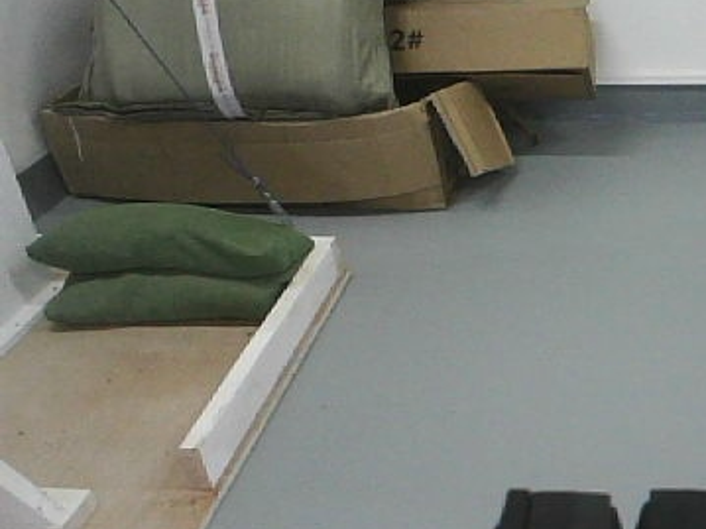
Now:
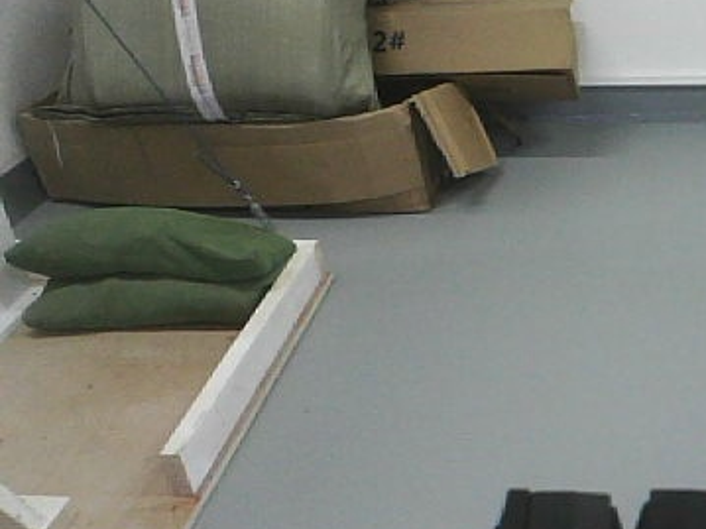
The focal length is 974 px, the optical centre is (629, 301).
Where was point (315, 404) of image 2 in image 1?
[332, 400]
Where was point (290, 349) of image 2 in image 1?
[307, 345]
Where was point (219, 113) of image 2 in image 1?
[238, 110]
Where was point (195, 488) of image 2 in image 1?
[214, 482]
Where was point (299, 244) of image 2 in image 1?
[317, 241]
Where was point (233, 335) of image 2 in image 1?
[251, 330]
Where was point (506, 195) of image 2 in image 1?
[522, 194]
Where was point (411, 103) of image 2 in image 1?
[429, 101]
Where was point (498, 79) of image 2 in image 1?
[515, 78]
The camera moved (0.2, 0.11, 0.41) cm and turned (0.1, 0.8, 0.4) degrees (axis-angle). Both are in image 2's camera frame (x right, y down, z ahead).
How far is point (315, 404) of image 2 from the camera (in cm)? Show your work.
Same point in image 1: (332, 400)
Lens distortion: small
Without the rotation = (332, 400) rotated by (-0.1, -0.8, -0.4) degrees = (318, 404)
Parallax in x = 318 - 315 = 3 px, too small to triangulate
Depth by eye ≈ 165.2 cm
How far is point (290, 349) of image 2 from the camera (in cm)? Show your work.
Same point in image 1: (307, 345)
Lens distortion: small
Without the rotation = (307, 345) rotated by (-0.1, -0.8, -0.4) degrees = (292, 349)
Parallax in x = 292 - 290 = 2 px, too small to triangulate
Depth by eye ≈ 178.7 cm
